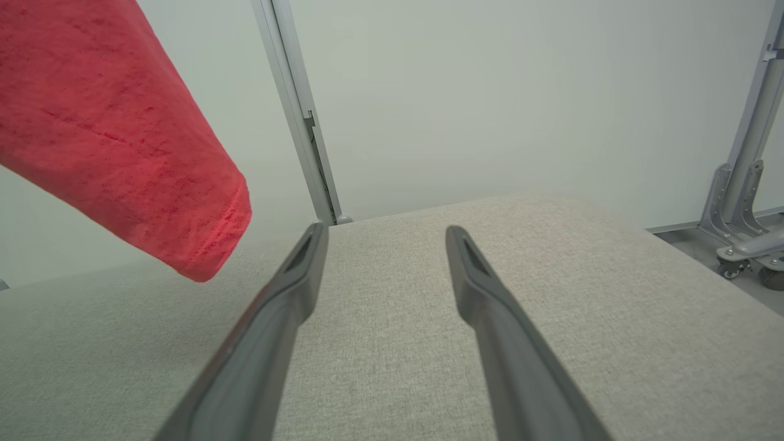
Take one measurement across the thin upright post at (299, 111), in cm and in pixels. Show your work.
True span ≈ 6.6 cm
Edge pixels: (285, 115), (314, 107)
Apparent span = sqrt((314 - 285)^2 + (115 - 107)^2) = 30 px
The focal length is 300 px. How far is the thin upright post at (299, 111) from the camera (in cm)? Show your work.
Depth = focal length * true span / apparent span = 300 * 6.6 / 30 = 66.0 cm
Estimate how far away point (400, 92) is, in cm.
62.2
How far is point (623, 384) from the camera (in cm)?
18.2
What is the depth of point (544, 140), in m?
0.68
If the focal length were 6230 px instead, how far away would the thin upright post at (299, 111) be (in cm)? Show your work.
Depth = focal length * true span / apparent span = 6230 * 6.6 / 30 = 1370.6 cm
